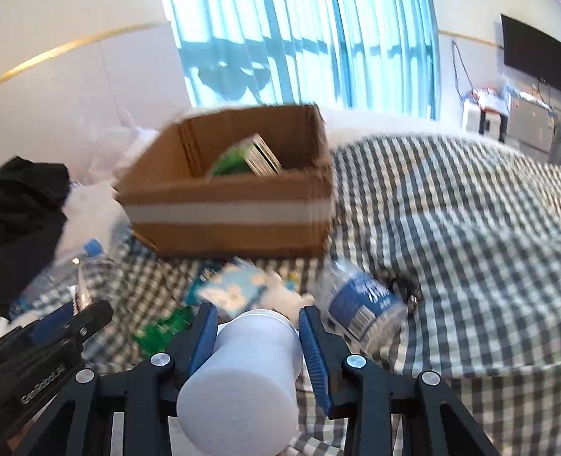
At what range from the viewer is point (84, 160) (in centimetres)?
64.9

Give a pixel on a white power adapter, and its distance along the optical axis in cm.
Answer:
[246,387], 6.3 cm

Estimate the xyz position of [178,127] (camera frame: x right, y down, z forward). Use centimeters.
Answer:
(-18.9, -19.4, 44.0)

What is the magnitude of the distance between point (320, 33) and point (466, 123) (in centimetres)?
133.6

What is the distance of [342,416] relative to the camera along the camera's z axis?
64mm

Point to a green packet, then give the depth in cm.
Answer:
(247, 159), 38.1 cm

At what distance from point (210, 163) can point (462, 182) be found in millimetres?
457

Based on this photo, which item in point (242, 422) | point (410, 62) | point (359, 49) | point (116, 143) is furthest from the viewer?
point (359, 49)

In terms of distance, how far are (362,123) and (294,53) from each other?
4.396 ft

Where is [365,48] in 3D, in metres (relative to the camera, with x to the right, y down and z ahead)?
(0.768, -1.554, 1.760)

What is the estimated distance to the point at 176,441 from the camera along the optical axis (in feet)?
0.551

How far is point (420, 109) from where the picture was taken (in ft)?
5.938

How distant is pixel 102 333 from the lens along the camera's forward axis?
243 millimetres

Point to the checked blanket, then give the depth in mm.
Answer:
[468, 256], 225 mm

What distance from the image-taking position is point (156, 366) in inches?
2.69

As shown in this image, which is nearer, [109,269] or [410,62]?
[109,269]

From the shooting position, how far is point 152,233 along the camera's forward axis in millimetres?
325

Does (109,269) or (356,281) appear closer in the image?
(356,281)

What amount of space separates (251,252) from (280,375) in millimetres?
275

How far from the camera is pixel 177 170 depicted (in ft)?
1.510
